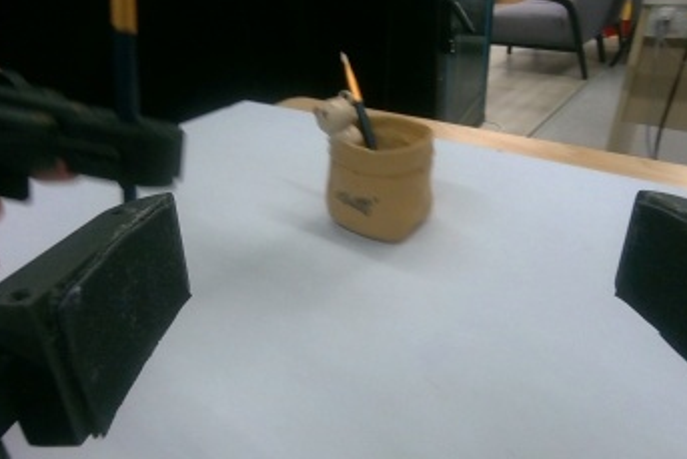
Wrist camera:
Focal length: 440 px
- the pencil at x=369, y=135 camera distance: 33 centimetres.
- required jaw opening for the tan sack-shaped pen holder at x=377, y=185: 8 centimetres.
- the pencil at x=369, y=135 to the tan sack-shaped pen holder at x=377, y=185 straight line: 5 centimetres.
